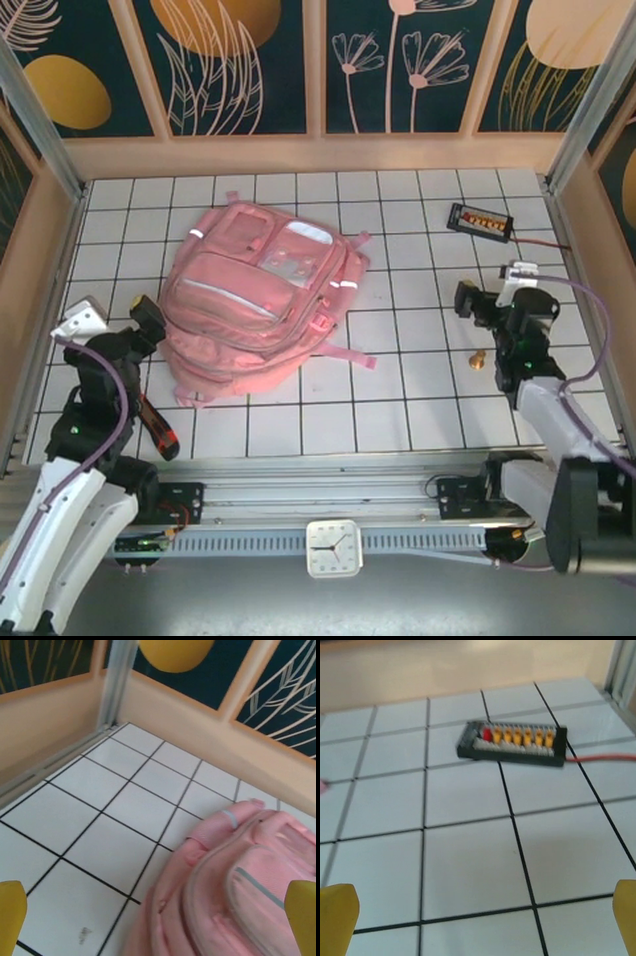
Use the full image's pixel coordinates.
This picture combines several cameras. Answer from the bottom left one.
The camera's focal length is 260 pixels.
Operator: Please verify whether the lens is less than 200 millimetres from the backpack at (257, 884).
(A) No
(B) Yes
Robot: A
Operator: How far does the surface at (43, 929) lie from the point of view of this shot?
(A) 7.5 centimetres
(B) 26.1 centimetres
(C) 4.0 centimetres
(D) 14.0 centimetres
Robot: B
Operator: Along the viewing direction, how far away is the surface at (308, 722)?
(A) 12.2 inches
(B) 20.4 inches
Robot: B
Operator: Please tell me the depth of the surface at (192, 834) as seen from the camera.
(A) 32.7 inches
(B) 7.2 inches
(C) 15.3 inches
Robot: C
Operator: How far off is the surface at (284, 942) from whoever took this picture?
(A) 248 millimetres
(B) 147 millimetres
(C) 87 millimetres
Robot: A
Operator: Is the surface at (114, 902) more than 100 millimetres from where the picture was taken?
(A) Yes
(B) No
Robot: A
